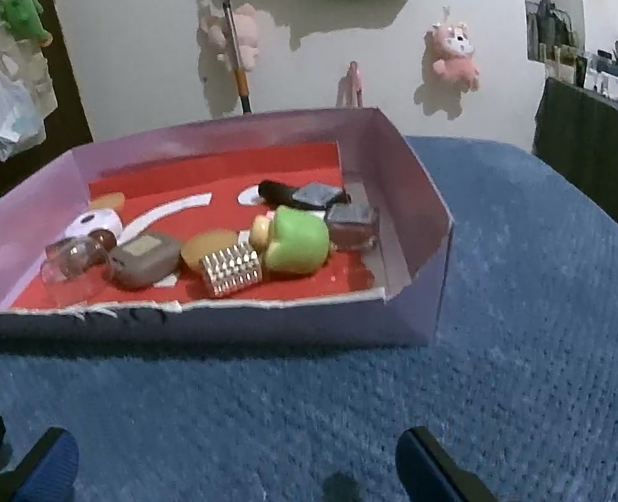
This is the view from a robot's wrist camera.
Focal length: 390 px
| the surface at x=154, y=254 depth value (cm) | 23.3 |
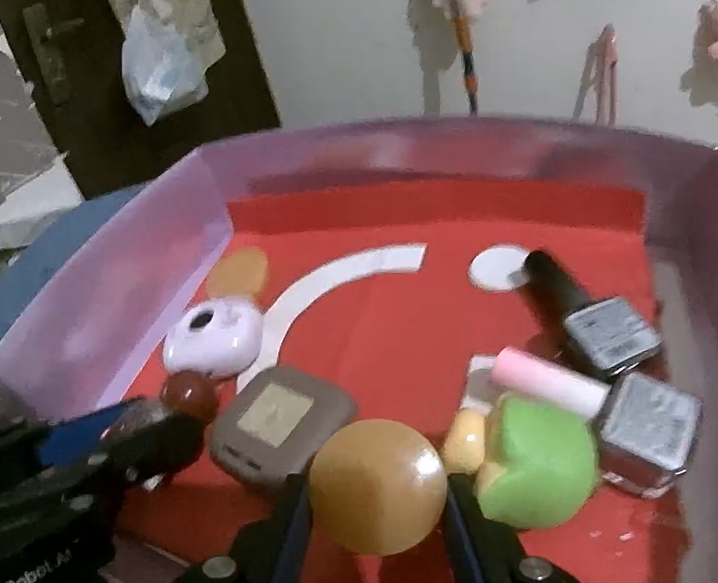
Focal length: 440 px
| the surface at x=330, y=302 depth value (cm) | 22.1 |
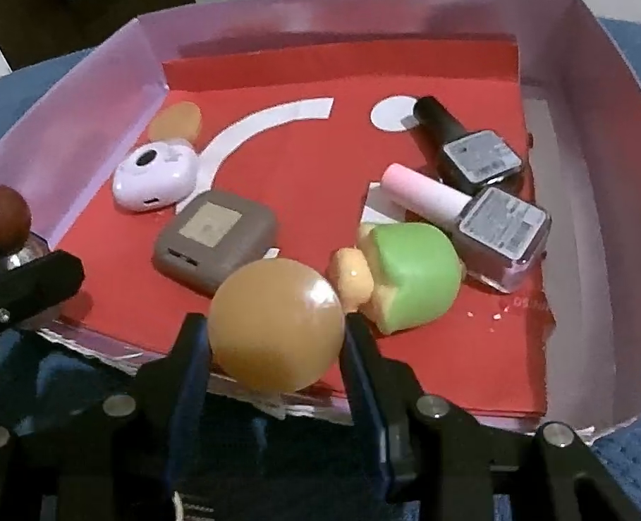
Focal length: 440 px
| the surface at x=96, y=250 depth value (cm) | 21.8 |
